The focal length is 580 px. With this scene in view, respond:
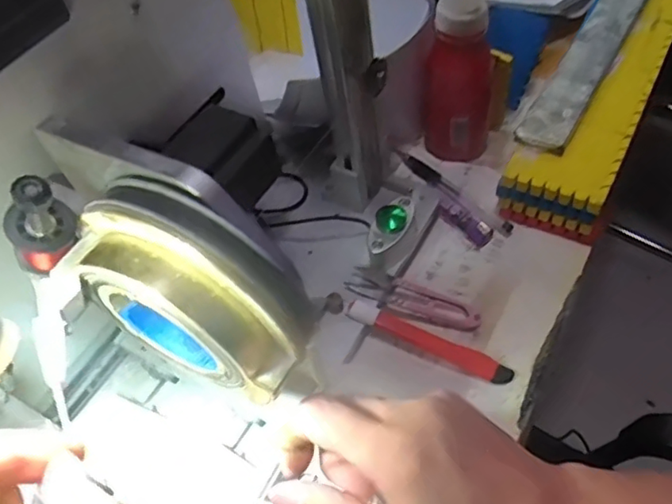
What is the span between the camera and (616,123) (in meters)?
0.463

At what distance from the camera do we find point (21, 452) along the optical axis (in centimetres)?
21.0

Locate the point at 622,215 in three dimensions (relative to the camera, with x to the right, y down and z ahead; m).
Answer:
(0.671, -0.087, 1.304)

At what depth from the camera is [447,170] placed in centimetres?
52.0

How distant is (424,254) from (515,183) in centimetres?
9.1

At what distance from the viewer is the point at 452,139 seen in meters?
0.507

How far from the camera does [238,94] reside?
0.508 m

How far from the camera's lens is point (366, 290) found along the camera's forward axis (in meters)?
0.431

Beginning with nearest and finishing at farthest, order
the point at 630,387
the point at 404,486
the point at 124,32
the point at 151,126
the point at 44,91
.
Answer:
the point at 404,486
the point at 44,91
the point at 124,32
the point at 151,126
the point at 630,387

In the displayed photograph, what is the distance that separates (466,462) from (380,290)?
0.613ft

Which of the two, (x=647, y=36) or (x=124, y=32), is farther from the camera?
(x=647, y=36)

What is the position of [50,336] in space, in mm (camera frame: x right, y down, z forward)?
(-121, 37, 264)

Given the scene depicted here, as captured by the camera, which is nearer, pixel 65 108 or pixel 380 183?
pixel 65 108

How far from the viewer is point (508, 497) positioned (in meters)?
0.256

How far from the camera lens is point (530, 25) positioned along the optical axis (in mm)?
510

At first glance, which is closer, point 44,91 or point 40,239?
point 40,239

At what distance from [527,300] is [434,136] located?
0.582 ft

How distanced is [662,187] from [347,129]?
3.422 ft

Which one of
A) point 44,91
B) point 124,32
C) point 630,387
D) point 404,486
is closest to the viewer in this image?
point 404,486

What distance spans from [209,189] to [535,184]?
27.7 cm

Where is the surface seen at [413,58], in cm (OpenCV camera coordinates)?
(6.7, -16.2, 49.9)

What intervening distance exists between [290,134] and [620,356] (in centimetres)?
131.8

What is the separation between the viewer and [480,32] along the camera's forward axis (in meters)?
0.445
